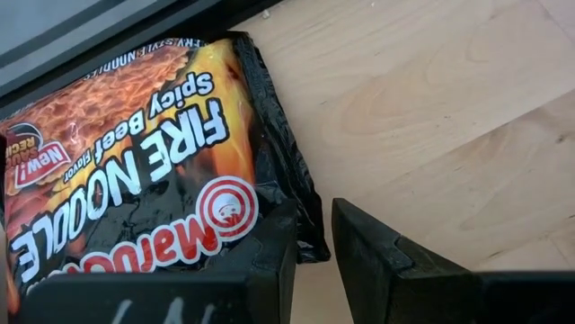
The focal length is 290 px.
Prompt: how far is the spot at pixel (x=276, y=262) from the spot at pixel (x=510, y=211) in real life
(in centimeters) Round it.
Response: 11

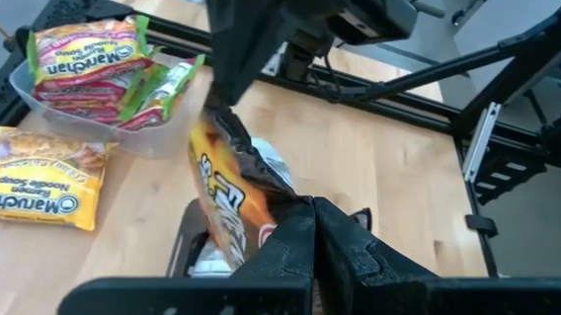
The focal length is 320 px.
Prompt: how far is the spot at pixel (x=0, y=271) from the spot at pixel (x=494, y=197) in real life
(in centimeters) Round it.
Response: 94

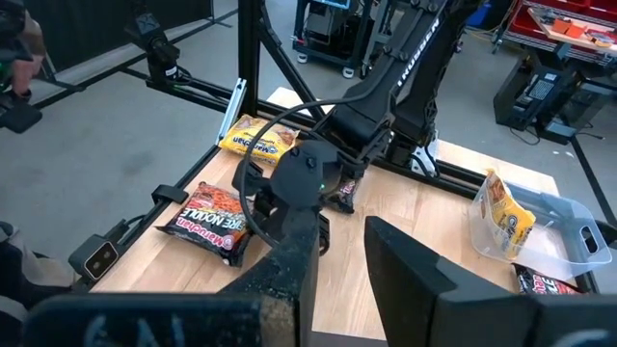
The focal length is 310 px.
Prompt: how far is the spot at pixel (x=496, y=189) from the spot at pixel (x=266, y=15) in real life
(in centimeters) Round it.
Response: 52

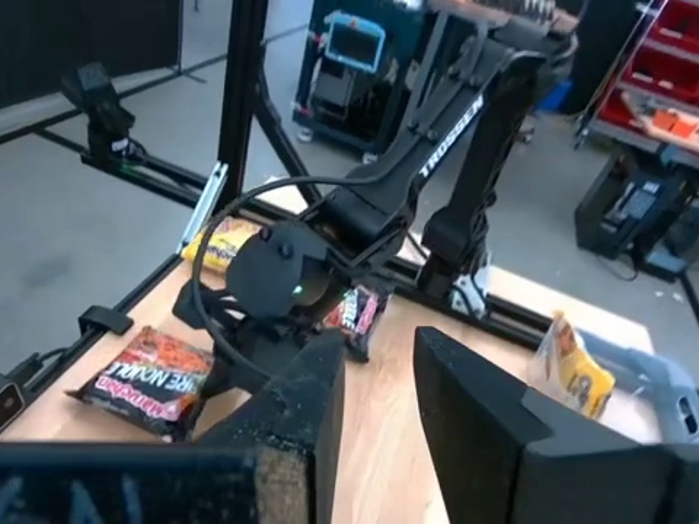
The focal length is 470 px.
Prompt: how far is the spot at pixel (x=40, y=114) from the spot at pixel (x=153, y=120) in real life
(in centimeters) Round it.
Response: 56

